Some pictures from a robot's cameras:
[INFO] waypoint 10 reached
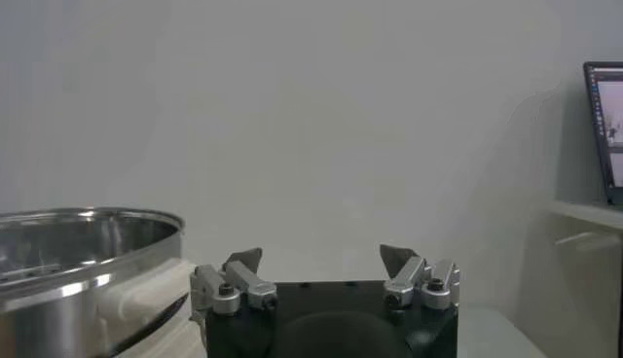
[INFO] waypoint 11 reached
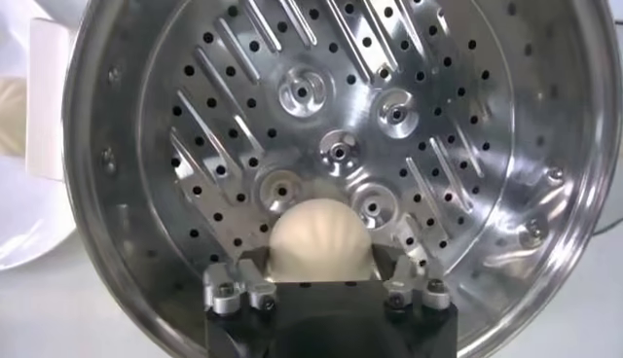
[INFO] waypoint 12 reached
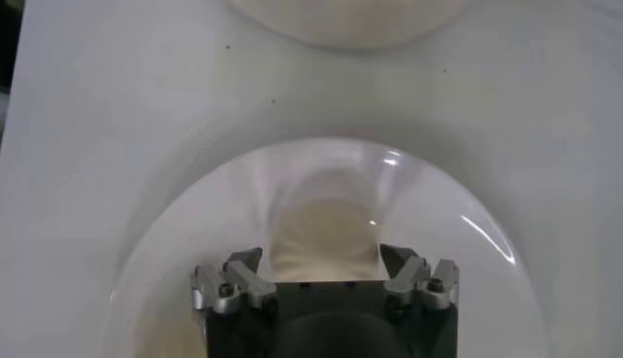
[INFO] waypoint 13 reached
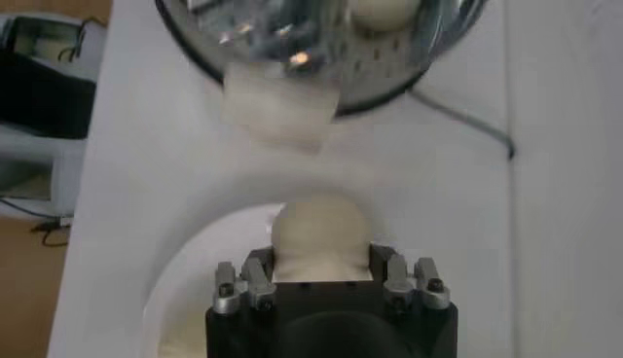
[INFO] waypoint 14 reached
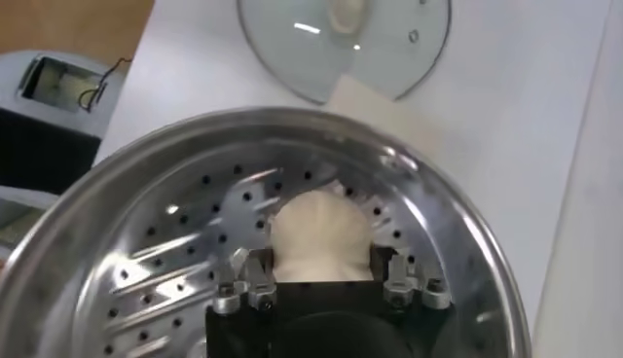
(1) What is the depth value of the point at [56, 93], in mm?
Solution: 922 mm
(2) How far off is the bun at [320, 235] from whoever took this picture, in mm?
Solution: 220 mm
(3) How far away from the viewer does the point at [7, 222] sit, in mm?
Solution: 889 mm
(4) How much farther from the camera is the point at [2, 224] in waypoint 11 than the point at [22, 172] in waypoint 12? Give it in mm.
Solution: 105 mm
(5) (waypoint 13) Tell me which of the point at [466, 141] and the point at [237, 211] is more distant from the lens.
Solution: the point at [466, 141]
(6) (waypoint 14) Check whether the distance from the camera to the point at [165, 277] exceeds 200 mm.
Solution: yep
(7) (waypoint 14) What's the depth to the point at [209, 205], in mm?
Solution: 246 mm
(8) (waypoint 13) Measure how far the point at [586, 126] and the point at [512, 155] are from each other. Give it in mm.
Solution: 97 mm
